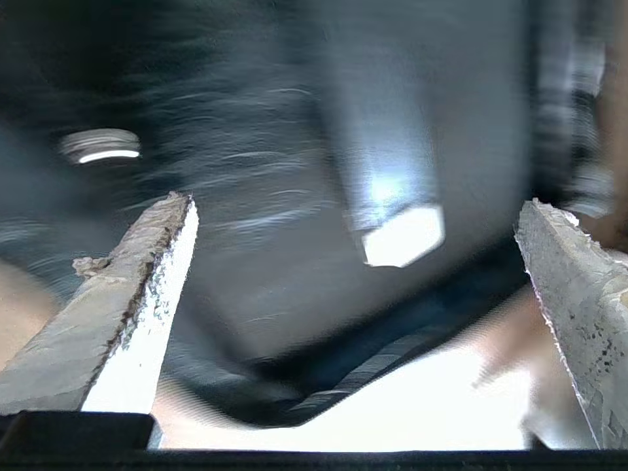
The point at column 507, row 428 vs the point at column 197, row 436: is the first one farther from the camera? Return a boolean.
True
